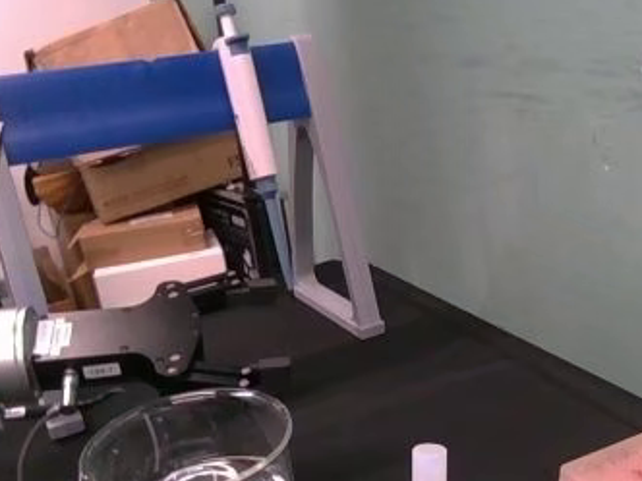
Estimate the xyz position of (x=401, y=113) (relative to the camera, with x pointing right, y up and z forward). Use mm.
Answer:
(137, 213, 1299)

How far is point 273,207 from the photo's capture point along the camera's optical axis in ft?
2.16

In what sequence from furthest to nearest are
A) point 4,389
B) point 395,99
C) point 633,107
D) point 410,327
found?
point 395,99
point 633,107
point 410,327
point 4,389

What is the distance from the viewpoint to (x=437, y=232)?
1276mm

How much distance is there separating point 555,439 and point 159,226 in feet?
4.73

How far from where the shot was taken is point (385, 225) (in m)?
1.44

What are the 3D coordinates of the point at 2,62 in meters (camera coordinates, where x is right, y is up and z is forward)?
(-0.937, 0.521, 2.382)

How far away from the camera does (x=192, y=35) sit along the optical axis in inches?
72.70

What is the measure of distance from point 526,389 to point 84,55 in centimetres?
147.0

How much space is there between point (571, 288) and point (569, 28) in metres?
0.33

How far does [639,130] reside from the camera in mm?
838

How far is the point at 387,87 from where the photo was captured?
4.337 feet

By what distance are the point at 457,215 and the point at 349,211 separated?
1.821 ft

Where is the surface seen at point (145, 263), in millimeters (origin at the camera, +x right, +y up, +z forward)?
(-401, -57, 1797)

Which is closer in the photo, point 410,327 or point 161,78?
point 161,78

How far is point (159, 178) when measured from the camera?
1.92 m

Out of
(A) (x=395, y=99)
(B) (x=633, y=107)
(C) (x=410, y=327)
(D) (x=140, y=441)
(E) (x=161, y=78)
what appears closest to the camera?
(D) (x=140, y=441)

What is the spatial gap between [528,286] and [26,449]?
723 millimetres

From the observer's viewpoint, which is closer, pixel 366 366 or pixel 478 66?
pixel 366 366

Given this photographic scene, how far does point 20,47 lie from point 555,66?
6.244ft

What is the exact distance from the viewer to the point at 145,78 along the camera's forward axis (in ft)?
2.10

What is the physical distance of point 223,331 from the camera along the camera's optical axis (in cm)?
77.2

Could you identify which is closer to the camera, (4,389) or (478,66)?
(4,389)
